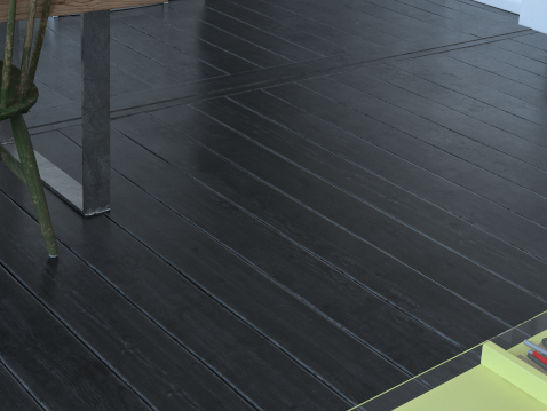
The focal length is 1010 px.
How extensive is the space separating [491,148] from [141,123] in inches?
50.1

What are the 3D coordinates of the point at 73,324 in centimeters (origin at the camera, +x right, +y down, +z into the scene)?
(-47, 27, 253)

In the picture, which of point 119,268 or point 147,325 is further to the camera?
point 119,268

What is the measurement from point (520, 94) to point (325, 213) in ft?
4.85

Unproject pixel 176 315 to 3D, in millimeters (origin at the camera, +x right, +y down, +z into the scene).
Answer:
(-231, 262, 2576)

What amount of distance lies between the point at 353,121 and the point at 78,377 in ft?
5.81

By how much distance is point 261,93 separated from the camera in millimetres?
4053

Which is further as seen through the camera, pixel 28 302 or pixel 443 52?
pixel 443 52

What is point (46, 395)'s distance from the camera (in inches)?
89.8

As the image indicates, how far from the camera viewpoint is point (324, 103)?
3.98 metres

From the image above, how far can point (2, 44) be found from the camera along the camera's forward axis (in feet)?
10.9

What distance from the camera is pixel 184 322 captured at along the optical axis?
2549mm

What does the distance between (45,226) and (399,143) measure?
1376 millimetres

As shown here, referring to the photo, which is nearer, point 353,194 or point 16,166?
point 16,166

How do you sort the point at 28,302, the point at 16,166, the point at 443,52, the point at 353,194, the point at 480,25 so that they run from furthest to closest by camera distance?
the point at 480,25 → the point at 443,52 → the point at 353,194 → the point at 16,166 → the point at 28,302

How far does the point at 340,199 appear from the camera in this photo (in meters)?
3.19

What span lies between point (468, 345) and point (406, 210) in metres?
0.74

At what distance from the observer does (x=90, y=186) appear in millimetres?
3002

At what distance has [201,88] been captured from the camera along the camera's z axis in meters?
4.06

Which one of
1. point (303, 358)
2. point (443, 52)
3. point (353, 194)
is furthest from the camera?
point (443, 52)

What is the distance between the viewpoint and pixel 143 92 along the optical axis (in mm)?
4006

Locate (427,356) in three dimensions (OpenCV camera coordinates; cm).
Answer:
(36, 35, 243)

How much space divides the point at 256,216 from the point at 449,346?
0.82 meters
